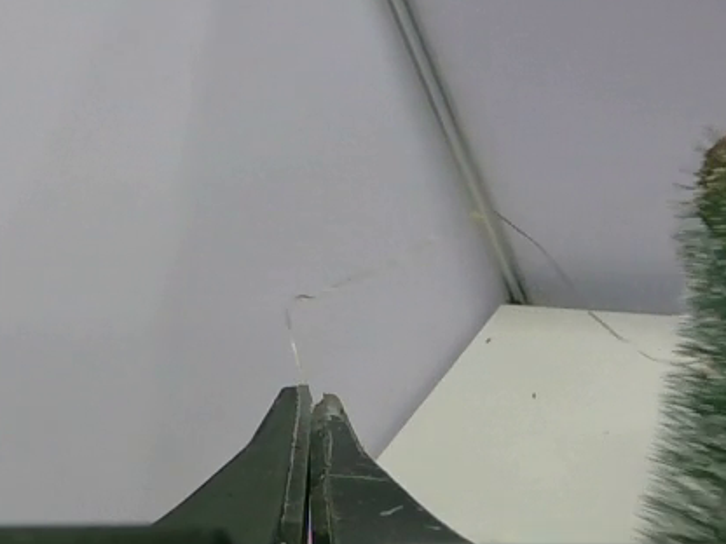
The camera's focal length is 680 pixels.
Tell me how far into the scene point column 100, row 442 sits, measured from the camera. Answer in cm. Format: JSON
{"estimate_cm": 73.4}
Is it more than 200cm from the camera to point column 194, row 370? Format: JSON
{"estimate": false}
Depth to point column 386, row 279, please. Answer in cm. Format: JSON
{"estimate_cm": 104.2}
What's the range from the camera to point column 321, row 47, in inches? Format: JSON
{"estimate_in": 37.3}
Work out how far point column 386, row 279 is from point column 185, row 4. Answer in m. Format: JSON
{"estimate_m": 0.470}
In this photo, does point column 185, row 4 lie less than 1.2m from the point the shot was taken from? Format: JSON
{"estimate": true}
